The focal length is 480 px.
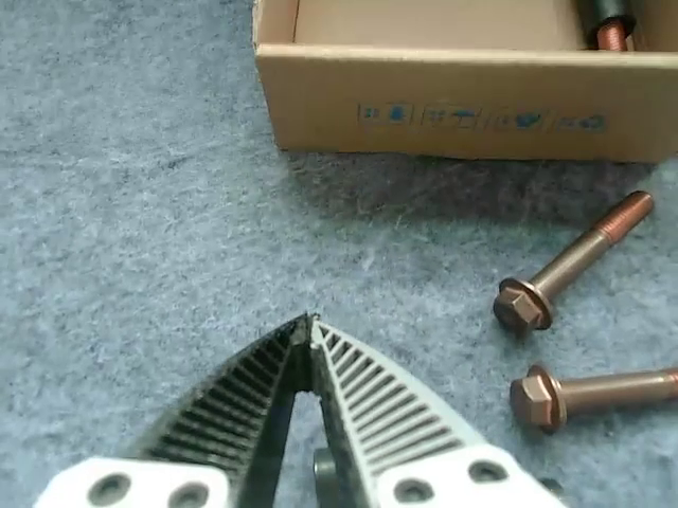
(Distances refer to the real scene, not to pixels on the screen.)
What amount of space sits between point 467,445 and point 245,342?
0.099m

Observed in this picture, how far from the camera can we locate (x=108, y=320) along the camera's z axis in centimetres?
16.9

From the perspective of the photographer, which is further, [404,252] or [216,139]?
[216,139]

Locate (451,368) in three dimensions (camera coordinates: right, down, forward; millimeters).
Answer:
(38, 38, 159)

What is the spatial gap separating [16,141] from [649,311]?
253mm

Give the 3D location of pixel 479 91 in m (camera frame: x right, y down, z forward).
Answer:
(0.045, -0.052, 0.153)

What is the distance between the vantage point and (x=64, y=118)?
203 millimetres

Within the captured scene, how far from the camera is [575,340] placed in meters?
0.162

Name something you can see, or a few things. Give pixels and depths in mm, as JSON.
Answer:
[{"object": "carpet", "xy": [127, 212], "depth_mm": 185}]

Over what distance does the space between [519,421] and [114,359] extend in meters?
0.136

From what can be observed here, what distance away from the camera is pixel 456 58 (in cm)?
14.2

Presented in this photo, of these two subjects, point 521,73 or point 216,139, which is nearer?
point 521,73

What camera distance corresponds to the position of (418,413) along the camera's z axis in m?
0.092

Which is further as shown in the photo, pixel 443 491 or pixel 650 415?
pixel 650 415

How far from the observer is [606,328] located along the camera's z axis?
163 mm

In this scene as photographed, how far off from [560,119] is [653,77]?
0.028 m

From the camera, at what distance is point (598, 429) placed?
0.151 m

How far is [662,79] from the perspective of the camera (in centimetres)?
14.4
